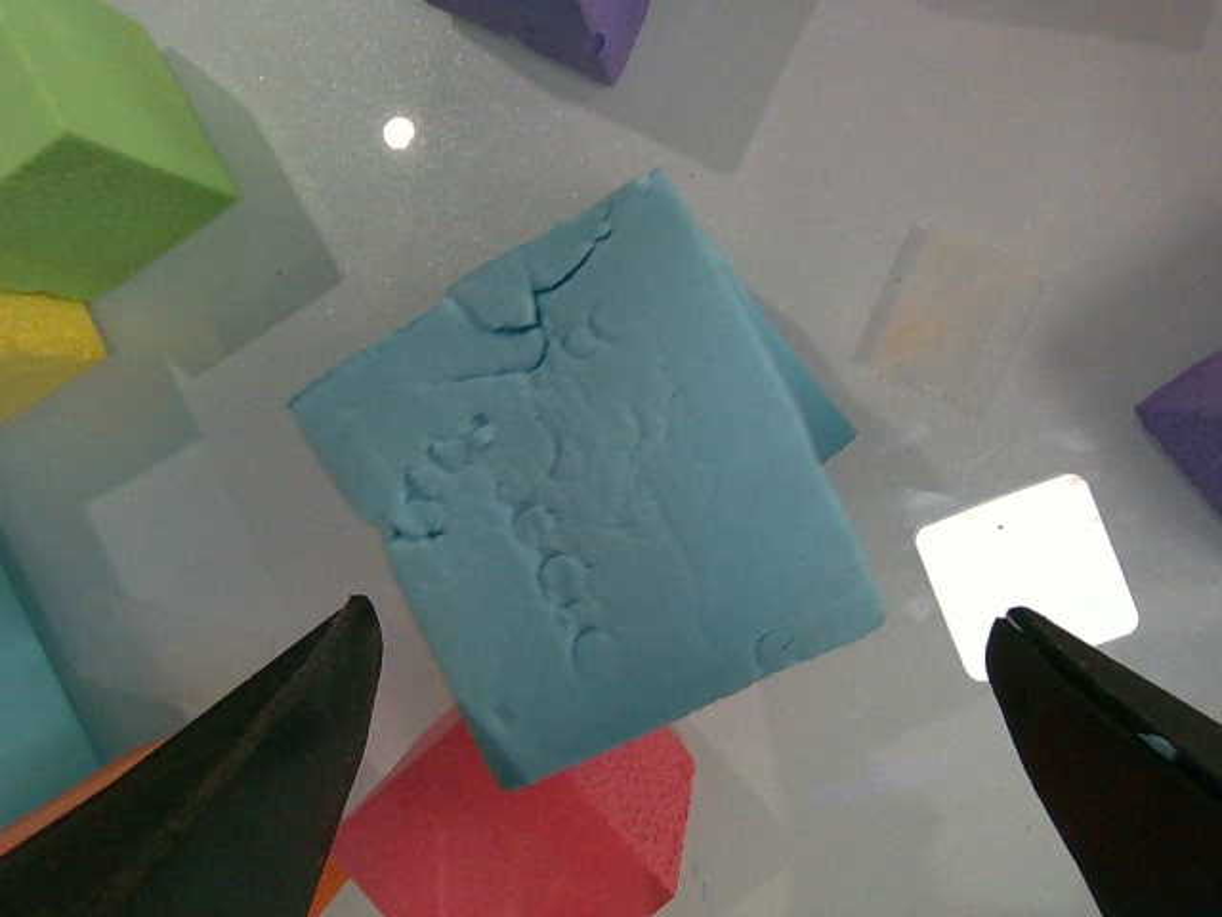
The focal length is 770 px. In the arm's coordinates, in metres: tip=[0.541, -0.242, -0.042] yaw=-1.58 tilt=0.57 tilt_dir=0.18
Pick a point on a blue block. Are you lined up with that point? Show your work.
Blue block: pixel (48, 755)
Going straight down, the gripper lands at: (676, 629)
Error right in the picture ≈ -0.198 m
Error up in the picture ≈ -0.069 m
Picture right, in the arm's axes = (cos(yaw), sin(yaw)) = (cos(-1.58), sin(-1.58)) = (-0.009, -1.000)
Picture up, in the arm's axes = (-sin(yaw), cos(yaw)) = (1.000, -0.009)
Move = error right * picture right + error up * picture up = -0.198 * (-0.009, -1.000) + (-0.069) * (1.000, -0.009) = (-0.067, 0.199) m
New position = tip + move = (0.541, -0.242) + (-0.067, 0.199) = (0.474, -0.043) m
Length of the move = sqrt((-0.067)^2 + 0.199^2) = 0.210 m
Lined up (within 0.02 m)? 0.210 >= 0.02, so no
